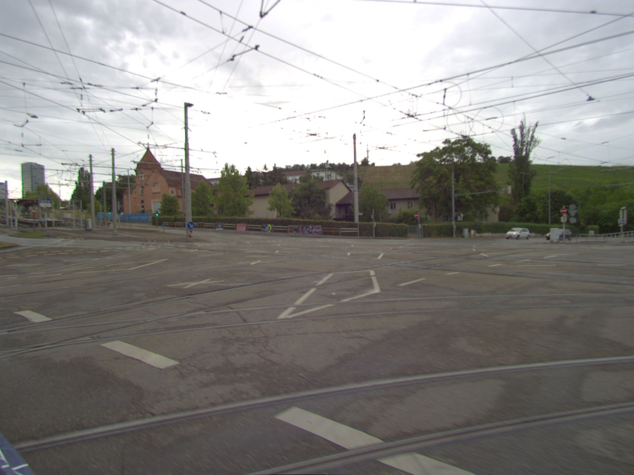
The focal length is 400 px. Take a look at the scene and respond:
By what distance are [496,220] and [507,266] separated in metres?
56.5

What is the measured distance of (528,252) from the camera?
51.0ft

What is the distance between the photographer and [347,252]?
42.1ft

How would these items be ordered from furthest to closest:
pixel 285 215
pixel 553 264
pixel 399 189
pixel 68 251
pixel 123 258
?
1. pixel 399 189
2. pixel 285 215
3. pixel 553 264
4. pixel 68 251
5. pixel 123 258

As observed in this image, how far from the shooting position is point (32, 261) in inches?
306

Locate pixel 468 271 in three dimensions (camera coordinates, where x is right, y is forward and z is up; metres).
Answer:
(3.30, 8.74, -0.72)

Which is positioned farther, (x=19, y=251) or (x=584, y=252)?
(x=584, y=252)

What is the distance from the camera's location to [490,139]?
61841mm

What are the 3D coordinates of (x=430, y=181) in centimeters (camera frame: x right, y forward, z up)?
(1758, 6236, 859)

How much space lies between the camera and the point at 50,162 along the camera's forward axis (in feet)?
144

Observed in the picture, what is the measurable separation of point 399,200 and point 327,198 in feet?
42.3

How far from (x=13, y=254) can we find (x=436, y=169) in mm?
69144

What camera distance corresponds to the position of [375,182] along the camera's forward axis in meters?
53.1

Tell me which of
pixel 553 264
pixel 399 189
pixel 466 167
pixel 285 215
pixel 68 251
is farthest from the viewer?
pixel 399 189

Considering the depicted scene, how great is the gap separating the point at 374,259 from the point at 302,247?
12.4 feet

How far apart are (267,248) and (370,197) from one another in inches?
1628

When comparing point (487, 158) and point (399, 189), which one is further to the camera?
point (399, 189)

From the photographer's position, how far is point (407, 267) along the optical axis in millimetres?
9063

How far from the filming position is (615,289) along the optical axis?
707 cm

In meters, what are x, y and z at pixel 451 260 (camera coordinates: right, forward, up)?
(3.71, 11.05, -0.61)

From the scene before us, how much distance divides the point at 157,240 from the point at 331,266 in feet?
29.4

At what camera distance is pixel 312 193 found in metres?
69.7

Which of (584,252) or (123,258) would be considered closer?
(123,258)
